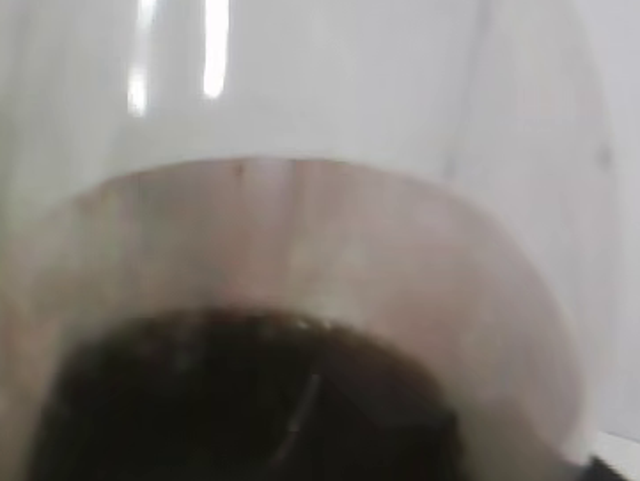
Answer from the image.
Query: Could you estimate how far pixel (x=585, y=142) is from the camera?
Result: It's roughly 329 millimeters from the lens.
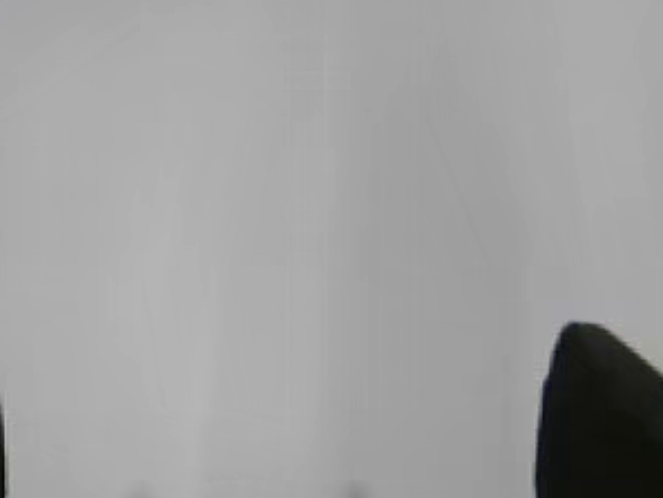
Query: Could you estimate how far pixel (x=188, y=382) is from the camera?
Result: It's roughly 374 millimeters from the lens.
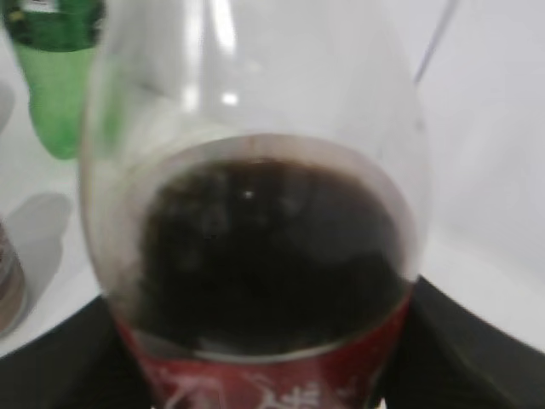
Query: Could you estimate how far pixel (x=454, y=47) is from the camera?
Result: It's roughly 259 millimeters from the lens.
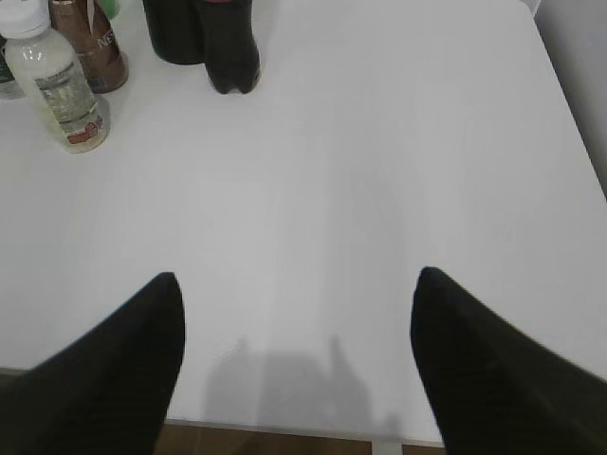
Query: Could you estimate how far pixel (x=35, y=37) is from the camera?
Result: It's roughly 365 millimeters from the lens.
